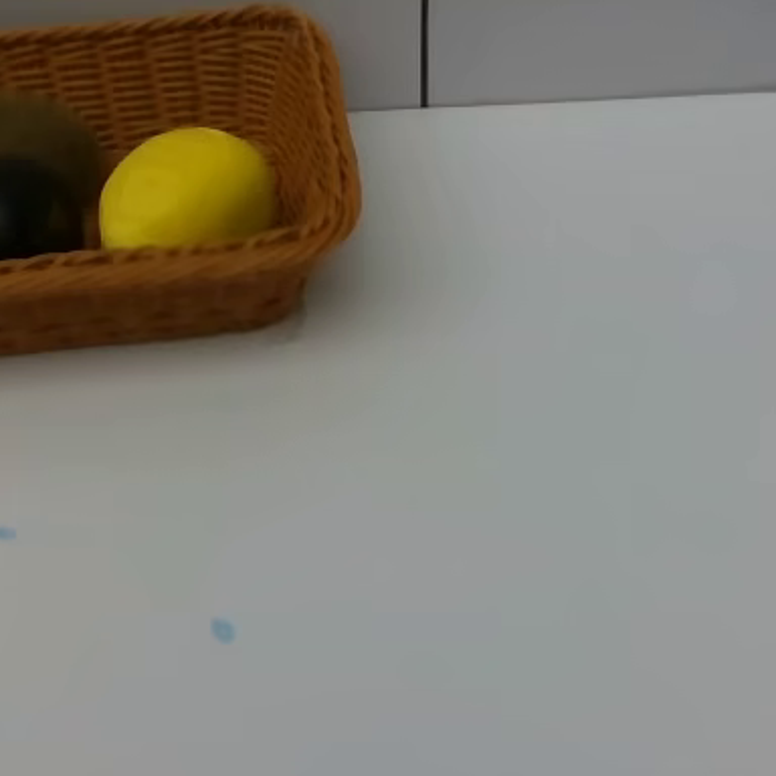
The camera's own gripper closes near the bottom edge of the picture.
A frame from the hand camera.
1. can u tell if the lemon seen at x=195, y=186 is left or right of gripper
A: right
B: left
B
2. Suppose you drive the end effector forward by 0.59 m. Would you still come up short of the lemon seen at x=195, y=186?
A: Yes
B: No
B
